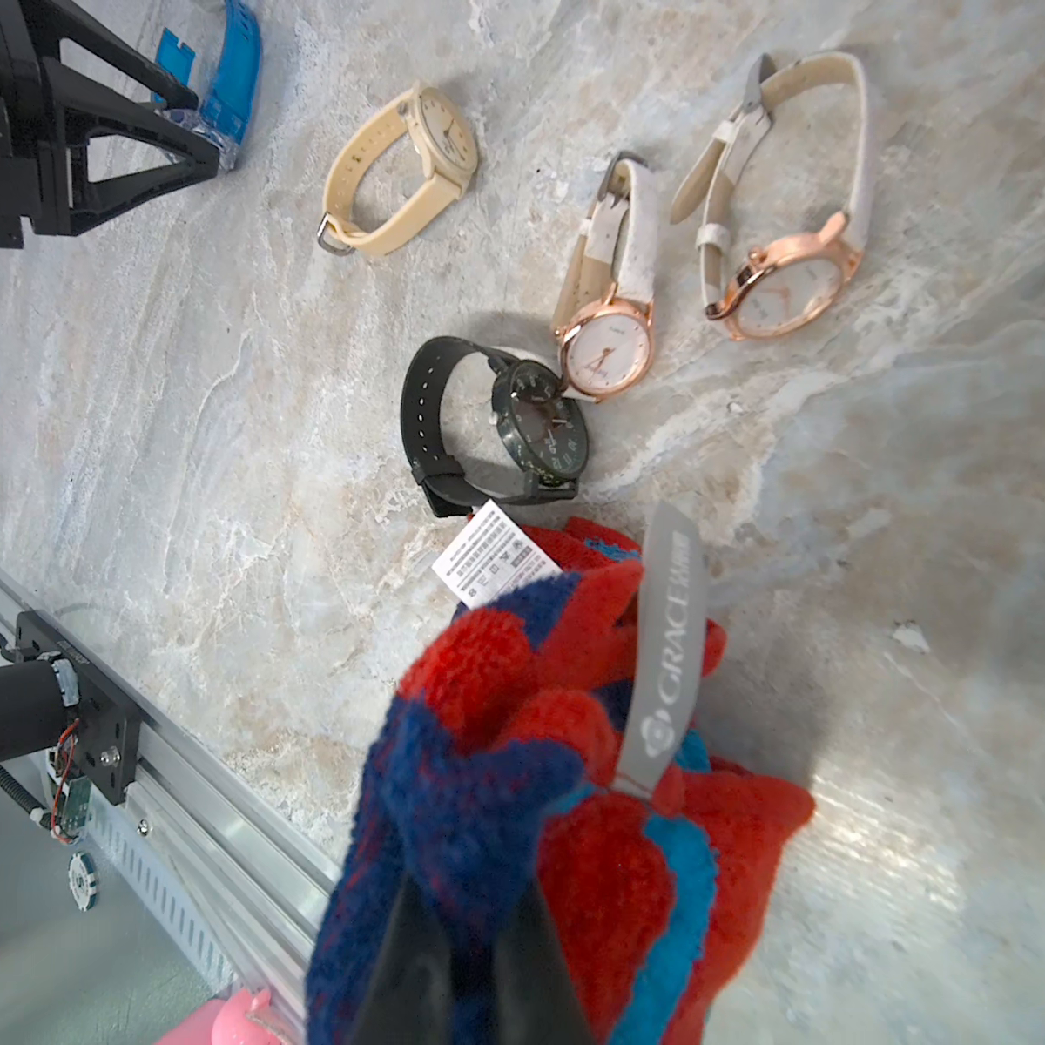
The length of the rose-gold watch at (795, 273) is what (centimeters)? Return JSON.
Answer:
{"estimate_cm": 7.5}
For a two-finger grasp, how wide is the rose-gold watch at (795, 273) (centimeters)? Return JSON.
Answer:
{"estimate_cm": 5.4}
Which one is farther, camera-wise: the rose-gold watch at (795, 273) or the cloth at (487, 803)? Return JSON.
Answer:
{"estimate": "rose-gold watch"}
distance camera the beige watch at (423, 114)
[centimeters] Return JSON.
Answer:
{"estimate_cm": 21.1}
